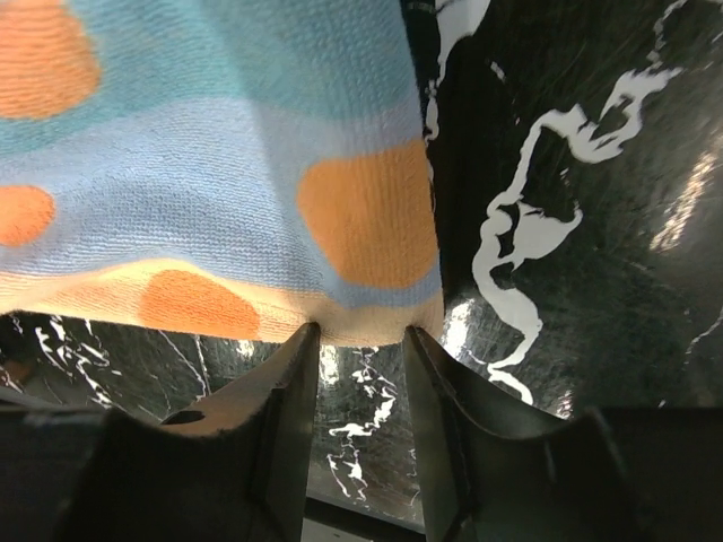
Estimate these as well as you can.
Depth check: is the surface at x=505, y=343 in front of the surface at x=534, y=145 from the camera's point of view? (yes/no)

no

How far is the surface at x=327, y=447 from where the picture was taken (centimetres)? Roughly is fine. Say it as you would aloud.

twenty-two centimetres

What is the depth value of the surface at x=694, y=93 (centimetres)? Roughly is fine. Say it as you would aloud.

nine centimetres

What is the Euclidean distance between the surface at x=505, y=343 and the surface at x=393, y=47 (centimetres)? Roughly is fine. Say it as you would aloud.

ten centimetres

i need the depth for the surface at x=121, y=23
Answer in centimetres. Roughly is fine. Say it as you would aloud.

ten centimetres

